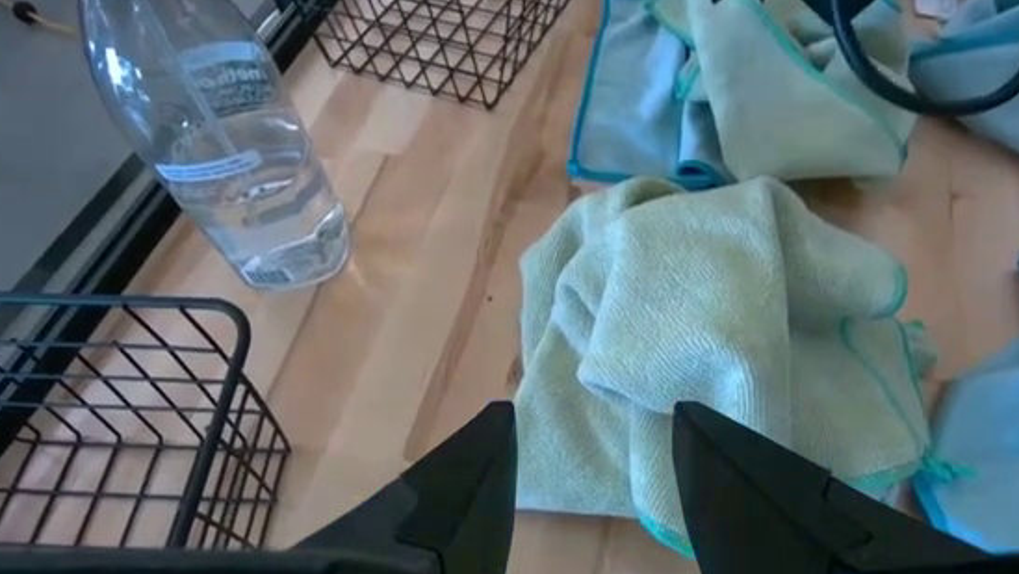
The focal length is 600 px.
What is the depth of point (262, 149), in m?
0.322
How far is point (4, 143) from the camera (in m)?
1.731
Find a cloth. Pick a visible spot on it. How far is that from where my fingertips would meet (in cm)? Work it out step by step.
Where the fingertips would meet: pixel (597, 426), depth ≈ 11.0 cm
Cloth: pixel (708, 298), depth ≈ 24.6 cm
Forward = object depth - fingertip depth = 24.6 - 11.0 = 13.6 cm
Right of the fingertips ≈ 5.8 cm
Down from the fingertips ≈ -2.9 cm
Straight-line distance = sqrt(forward^2 + right^2 + down^2) = sqrt(13.6^2 + 5.8^2 + (-2.9)^2) = 15.1 cm
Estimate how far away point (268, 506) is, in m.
0.327
